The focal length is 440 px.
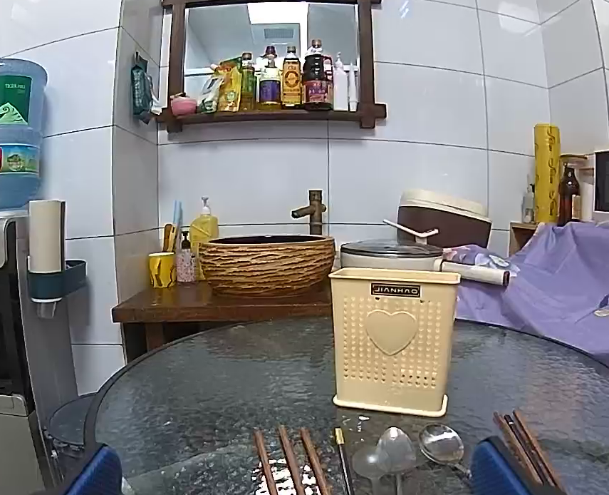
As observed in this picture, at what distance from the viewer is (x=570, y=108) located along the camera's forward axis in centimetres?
138.0

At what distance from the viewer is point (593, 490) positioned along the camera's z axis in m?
0.28

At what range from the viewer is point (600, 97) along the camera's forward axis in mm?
1193

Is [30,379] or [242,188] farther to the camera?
[242,188]

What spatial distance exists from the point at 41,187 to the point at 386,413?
3.565ft

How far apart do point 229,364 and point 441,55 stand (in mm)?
1407

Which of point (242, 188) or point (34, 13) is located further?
point (242, 188)

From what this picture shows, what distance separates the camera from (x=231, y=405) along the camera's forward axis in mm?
503

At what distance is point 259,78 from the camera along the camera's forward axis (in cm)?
141.2

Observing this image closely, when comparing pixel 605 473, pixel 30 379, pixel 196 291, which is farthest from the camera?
pixel 196 291

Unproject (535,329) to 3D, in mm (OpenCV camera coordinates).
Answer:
(538, 172, 903)

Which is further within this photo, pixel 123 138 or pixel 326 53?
pixel 326 53

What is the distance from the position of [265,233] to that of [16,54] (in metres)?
1.06

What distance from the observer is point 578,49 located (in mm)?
1271

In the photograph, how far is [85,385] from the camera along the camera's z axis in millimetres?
1132

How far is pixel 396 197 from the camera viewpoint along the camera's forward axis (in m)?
1.54

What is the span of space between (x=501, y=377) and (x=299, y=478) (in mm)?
366

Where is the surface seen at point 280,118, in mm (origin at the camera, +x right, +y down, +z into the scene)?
(-78, -443, 1447)

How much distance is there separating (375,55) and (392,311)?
1.31 m

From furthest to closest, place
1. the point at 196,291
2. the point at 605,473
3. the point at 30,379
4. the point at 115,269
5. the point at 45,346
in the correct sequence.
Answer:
the point at 196,291 → the point at 115,269 → the point at 45,346 → the point at 30,379 → the point at 605,473

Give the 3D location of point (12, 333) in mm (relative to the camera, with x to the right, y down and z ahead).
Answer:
(-676, 172, 833)

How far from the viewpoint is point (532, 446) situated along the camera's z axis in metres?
0.37

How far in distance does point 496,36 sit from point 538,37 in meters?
0.22
